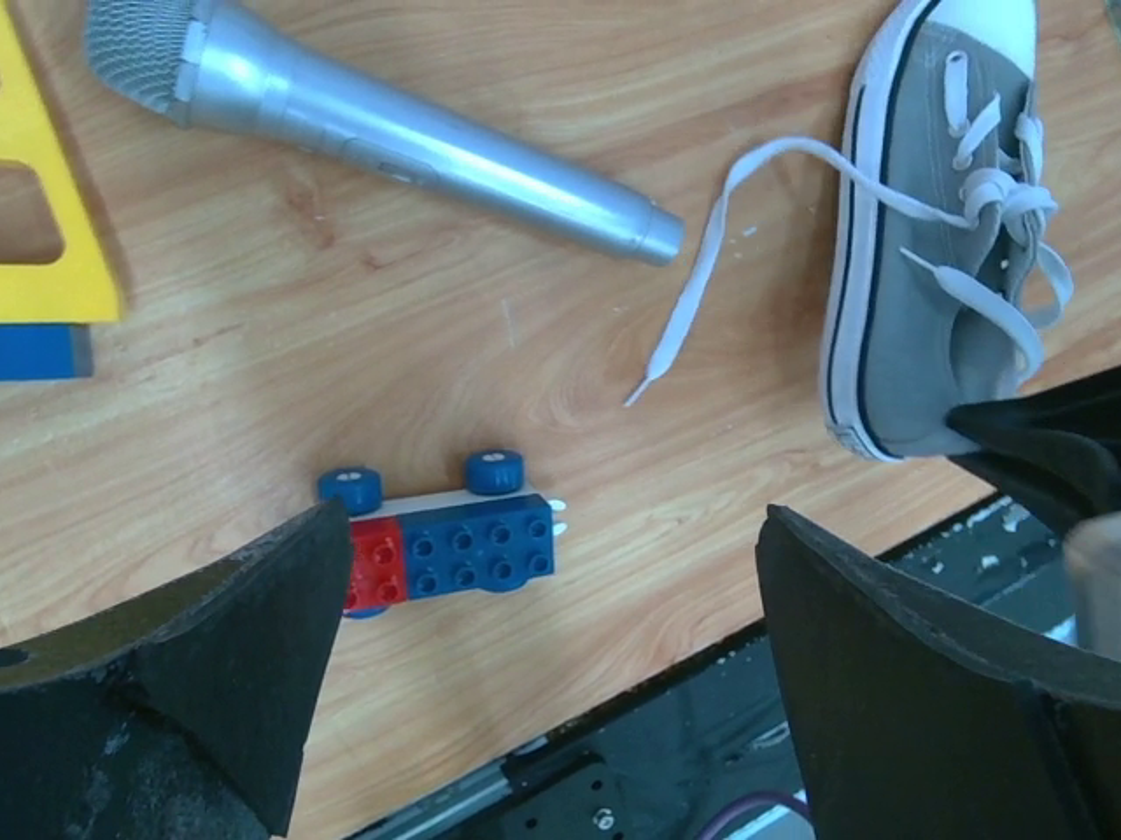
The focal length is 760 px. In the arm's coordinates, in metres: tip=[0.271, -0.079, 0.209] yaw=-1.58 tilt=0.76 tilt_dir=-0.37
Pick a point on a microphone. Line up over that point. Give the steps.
Microphone: pixel (193, 56)
Going straight down, the gripper lands at: (408, 381)
Gap right in the picture ~ -0.073 m
Gap up in the picture ~ 0.114 m
Picture right, in the arm's axes = (cos(yaw), sin(yaw)) = (cos(-1.58), sin(-1.58)) = (-0.009, -1.000)
Picture up, in the arm's axes = (-sin(yaw), cos(yaw)) = (1.000, -0.009)
Move = gap right * picture right + gap up * picture up = -0.073 * (-0.009, -1.000) + 0.114 * (1.000, -0.009) = (0.115, 0.072) m
New position = tip + move = (0.271, -0.079) + (0.115, 0.072) = (0.386, -0.007) m
Distance to move = sqrt(0.115**2 + 0.072**2) = 0.136 m
Lined up before moving (within 0.02 m)? 0.136 >= 0.02, so no
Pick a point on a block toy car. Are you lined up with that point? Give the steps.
Block toy car: pixel (456, 541)
Going straight down, the gripper lands at: (408, 381)
Gap right in the picture ~ 0.012 m
Gap up in the picture ~ -0.060 m
Picture right, in the arm's axes = (cos(yaw), sin(yaw)) = (cos(-1.58), sin(-1.58)) = (-0.009, -1.000)
Picture up, in the arm's axes = (-sin(yaw), cos(yaw)) = (1.000, -0.009)
Move = gap right * picture right + gap up * picture up = 0.012 * (-0.009, -1.000) + (-0.060) * (1.000, -0.009) = (-0.060, -0.011) m
New position = tip + move = (0.271, -0.079) + (-0.060, -0.011) = (0.211, -0.090) m
Distance to move = sqrt((-0.060)**2 + (-0.011)**2) = 0.061 m
Lined up (within 0.02 m)? 0.061 >= 0.02, so no
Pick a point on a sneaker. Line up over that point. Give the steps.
Sneaker: pixel (930, 350)
Going straight down, the gripper lands at: (408, 381)
Gap right in the picture ~ 0.218 m
Gap up in the picture ~ 0.017 m
Picture right, in the arm's axes = (cos(yaw), sin(yaw)) = (cos(-1.58), sin(-1.58)) = (-0.009, -1.000)
Picture up, in the arm's axes = (-sin(yaw), cos(yaw)) = (1.000, -0.009)
Move = gap right * picture right + gap up * picture up = 0.218 * (-0.009, -1.000) + 0.017 * (1.000, -0.009) = (0.015, -0.218) m
New position = tip + move = (0.271, -0.079) + (0.015, -0.218) = (0.286, -0.297) m
Distance to move = sqrt(0.015**2 + (-0.218)**2) = 0.219 m
Lined up before moving (within 0.02 m)? 0.219 >= 0.02, so no
